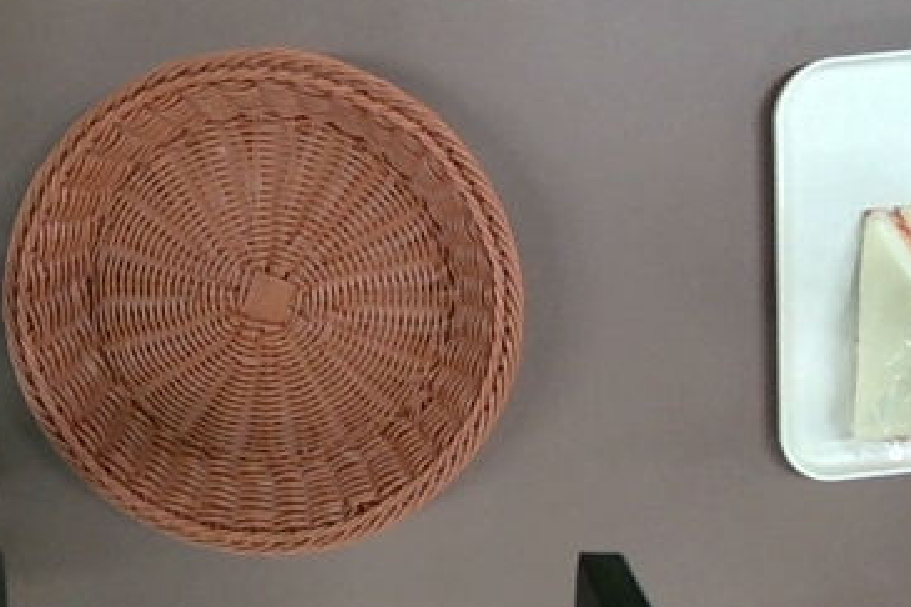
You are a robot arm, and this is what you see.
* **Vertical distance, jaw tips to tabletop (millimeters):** 432
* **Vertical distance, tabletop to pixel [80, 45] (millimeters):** 0
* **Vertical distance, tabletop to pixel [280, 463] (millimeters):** 18
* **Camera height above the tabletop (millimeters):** 581
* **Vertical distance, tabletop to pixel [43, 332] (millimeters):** 45
